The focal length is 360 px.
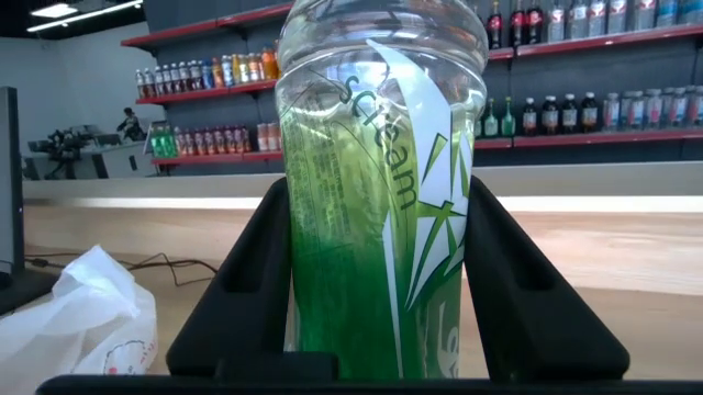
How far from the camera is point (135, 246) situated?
0.78 meters

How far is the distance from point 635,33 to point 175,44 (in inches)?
101.18

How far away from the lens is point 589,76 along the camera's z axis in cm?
174.3

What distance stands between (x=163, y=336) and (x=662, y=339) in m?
0.64

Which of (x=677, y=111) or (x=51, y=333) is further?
(x=677, y=111)

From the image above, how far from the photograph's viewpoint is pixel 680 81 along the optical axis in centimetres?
163.2

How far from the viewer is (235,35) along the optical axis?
2.26 metres

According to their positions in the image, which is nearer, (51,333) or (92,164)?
(51,333)

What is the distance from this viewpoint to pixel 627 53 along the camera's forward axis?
1.65m

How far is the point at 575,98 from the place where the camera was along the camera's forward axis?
1.80 m

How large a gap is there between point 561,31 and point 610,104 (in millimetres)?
394

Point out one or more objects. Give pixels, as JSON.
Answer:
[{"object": "green bottle", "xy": [379, 219]}]

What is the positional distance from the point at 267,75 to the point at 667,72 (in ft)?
6.46

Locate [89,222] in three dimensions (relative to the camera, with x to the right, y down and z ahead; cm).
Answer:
(-59.1, 5.2, 80.4)

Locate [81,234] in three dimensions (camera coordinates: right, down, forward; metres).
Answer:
(-0.624, 0.081, 0.825)

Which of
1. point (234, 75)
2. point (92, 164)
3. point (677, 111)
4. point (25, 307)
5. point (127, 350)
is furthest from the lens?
point (92, 164)

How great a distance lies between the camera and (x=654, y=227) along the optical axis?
0.44 m

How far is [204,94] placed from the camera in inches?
85.82
